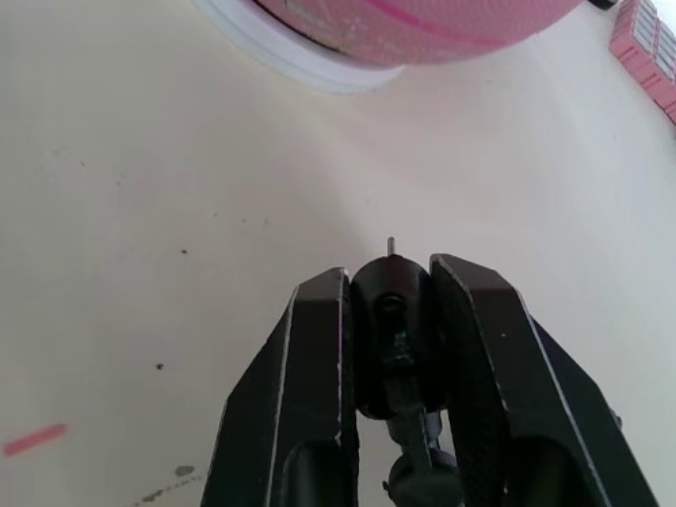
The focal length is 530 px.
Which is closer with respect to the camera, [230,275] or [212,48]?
[230,275]

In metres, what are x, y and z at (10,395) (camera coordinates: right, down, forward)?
(-0.064, 0.028, 0.103)

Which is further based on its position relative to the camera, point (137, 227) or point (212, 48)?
point (212, 48)

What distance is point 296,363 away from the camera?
0.069m

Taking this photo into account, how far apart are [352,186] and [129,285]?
0.085 meters

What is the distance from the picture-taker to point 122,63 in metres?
0.152

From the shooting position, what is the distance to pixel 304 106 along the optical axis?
0.619 feet

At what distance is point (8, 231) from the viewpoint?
0.378ft

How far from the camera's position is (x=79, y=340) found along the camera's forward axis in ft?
0.372

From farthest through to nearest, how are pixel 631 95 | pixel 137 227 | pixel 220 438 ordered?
pixel 631 95 > pixel 137 227 > pixel 220 438

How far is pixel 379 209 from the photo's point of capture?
0.186 metres

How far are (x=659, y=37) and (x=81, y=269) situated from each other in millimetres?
552

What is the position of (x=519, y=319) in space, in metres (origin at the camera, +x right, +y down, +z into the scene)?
(0.025, 0.009, 0.073)

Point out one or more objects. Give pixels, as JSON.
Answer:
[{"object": "needle", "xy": [392, 247]}]

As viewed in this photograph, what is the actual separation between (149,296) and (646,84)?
47.6cm

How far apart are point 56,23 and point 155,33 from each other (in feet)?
0.096

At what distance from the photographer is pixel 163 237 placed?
0.135m

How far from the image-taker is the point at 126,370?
0.115 meters
